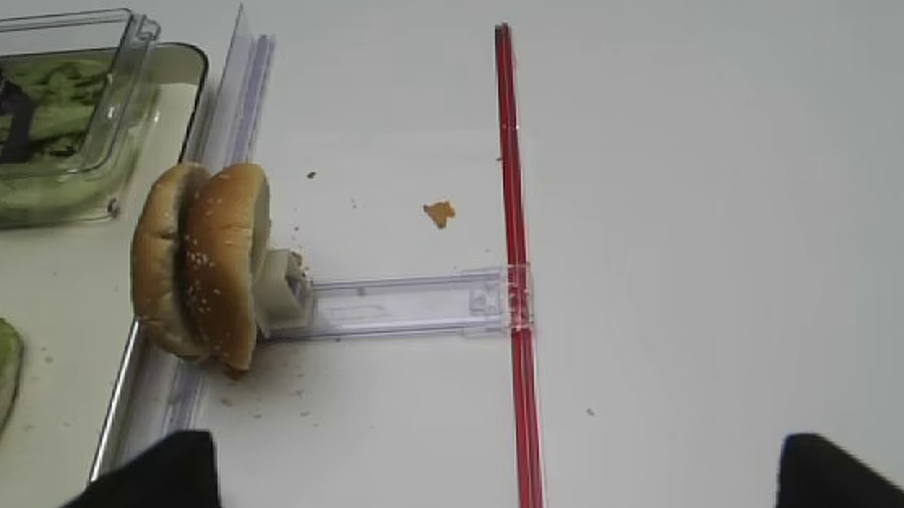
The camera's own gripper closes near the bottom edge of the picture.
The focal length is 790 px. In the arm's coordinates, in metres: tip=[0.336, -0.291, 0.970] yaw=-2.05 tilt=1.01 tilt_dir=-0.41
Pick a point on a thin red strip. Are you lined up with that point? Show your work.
Thin red strip: at (520, 336)
Spot straight below the gripper: below the image
Gap right in the image ≈ -0.011 m
Gap up in the image ≈ 0.164 m
Image right, in the arm's axes = (cos(yaw), sin(yaw)) = (cos(-2.05), sin(-2.05)) = (-0.461, -0.887)
Image up, in the arm's axes = (-sin(yaw), cos(yaw)) = (0.887, -0.461)
Move = gap right × image right + gap up × image up = -0.011 × (-0.461, -0.887) + 0.164 × (0.887, -0.461) = (0.151, -0.066) m
Goal = tip + move = (0.336, -0.291) + (0.151, -0.066) = (0.487, -0.357) m
Distance to move = √(0.151² + (-0.066)²) = 0.165 m
Lined up (within 0.02 m)? 0.165 ≥ 0.02, so no
